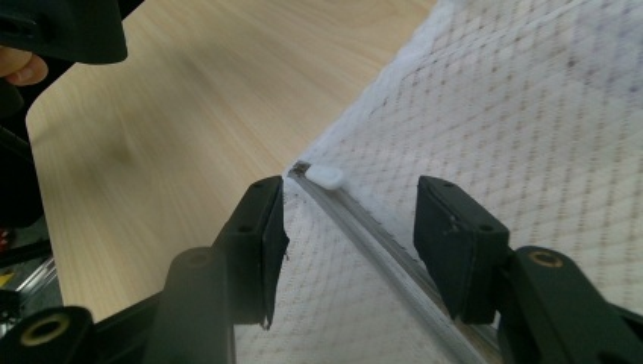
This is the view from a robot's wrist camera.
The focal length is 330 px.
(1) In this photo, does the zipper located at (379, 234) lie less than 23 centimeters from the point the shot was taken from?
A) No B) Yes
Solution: B
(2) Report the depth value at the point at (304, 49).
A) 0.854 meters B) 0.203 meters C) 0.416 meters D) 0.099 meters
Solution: B
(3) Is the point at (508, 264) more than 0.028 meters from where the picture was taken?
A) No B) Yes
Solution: B
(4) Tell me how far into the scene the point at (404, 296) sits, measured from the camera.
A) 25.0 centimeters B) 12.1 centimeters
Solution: B
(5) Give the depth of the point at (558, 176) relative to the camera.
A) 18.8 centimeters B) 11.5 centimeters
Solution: B
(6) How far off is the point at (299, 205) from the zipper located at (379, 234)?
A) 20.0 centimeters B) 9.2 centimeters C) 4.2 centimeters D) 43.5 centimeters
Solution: C
